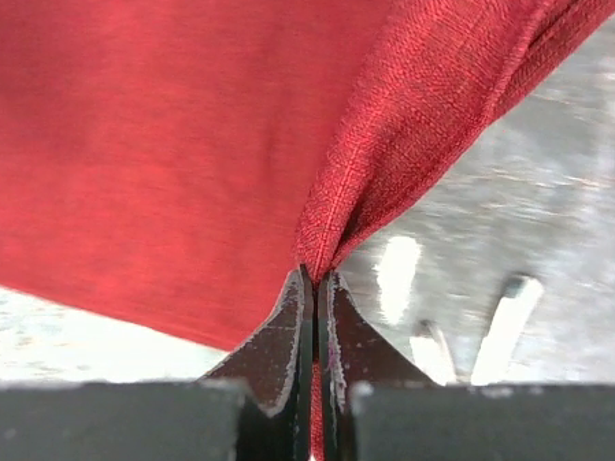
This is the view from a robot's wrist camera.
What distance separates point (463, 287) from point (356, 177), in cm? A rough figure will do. 19 cm
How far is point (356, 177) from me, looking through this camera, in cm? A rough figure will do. 15 cm
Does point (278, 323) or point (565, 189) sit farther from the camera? point (565, 189)
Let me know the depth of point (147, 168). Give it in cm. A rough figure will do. 32 cm
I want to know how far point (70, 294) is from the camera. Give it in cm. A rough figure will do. 33 cm
